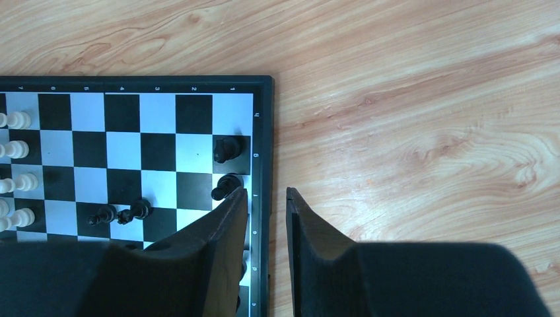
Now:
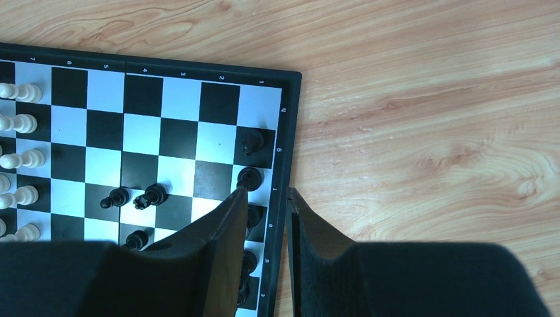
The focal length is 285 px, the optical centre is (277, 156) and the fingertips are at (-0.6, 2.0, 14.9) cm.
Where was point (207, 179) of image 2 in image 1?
[189, 189]
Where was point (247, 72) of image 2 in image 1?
[218, 81]
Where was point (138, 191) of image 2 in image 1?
[125, 206]
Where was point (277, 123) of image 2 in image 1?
[251, 129]
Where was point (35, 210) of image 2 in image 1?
[33, 231]
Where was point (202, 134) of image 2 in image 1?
[180, 145]
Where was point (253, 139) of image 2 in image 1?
[226, 146]
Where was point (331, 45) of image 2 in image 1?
[301, 45]
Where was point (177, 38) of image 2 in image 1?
[152, 55]
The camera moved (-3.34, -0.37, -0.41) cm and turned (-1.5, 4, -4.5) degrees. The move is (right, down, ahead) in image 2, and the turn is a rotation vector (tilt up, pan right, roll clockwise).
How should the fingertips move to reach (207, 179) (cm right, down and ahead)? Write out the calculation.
Same point in image 1: (189, 189)
Lens distortion: small
Without the rotation = (189, 189) rotated by (1.5, -4, 4.5) degrees = (165, 174)
Parallax in x = 165 - 207 = -42 px
Pixels from centre = 165 - 277 = -112 px
Depth = (focal length * move right - pixels from centre * move ahead) / parallax = (285 * (-3.34) - (-112) * (-0.41)) / (-42) = (-951.9 - 45.92) / (-42) = -997.82 / (-42) = 23.8 cm
Right of the camera = (x - centre x) * depth / focal length = (207 - 277) * 23.8 / 285 = -5.8 cm
Down from the camera = (y - centre y) * depth / focal length = (179 - 156) * 23.8 / 285 = 1.9 cm
Offset = (right, down, depth) - fingertips = (-5.8, 1.9, 23.8) - (-0.6, 2.0, 14.9) = (-5.2, -0.1, 8.9) cm
Between the fingers? no
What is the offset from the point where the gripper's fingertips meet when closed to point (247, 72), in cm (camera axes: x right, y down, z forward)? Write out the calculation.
Same point in image 1: (218, 81)
Lens distortion: small
Without the rotation = (218, 81) rotated by (1.5, -4, 4.5) degrees = (203, 66)
Parallax in x = 203 - 247 = -44 px
Pixels from centre = 203 - 277 = -74 px
Depth = (focal length * move right - pixels from centre * move ahead) / parallax = (285 * (-3.34) - (-74) * (-0.41)) / (-44) = (-951.9 - 30.34) / (-44) = -982.24 / (-44) = 22.3 cm
Right of the camera = (x - centre x) * depth / focal length = (247 - 277) * 22.3 / 285 = -2.3 cm
Down from the camera = (y - centre y) * depth / focal length = (72 - 156) * 22.3 / 285 = -6.6 cm
Offset = (right, down, depth) - fingertips = (-2.3, -6.6, 22.3) - (-0.6, 2.0, 14.9) = (-1.7, -8.6, 7.4) cm
Between the fingers? no
